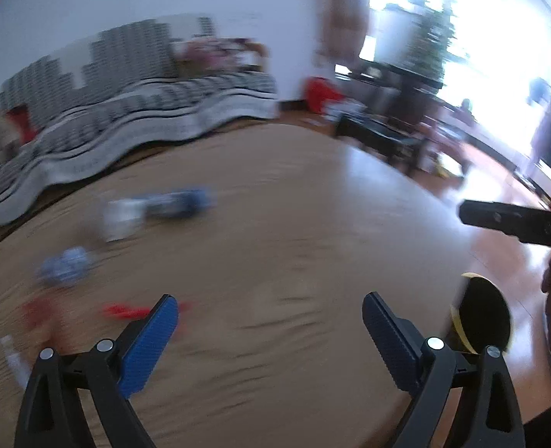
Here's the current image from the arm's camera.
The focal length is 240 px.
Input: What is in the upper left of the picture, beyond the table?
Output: It is a sofa or bed draped with a grey and white patterned cover.
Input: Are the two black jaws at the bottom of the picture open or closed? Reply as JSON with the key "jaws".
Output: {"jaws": "open"}
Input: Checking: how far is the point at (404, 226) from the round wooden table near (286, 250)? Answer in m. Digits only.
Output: 0.170
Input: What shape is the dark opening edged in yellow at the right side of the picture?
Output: Round or oval
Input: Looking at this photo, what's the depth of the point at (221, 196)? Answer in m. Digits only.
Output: 0.322
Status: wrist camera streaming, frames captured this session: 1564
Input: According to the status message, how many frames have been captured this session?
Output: The status message says 1564 frames have been captured this session.
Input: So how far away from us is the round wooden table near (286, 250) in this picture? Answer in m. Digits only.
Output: 0.256
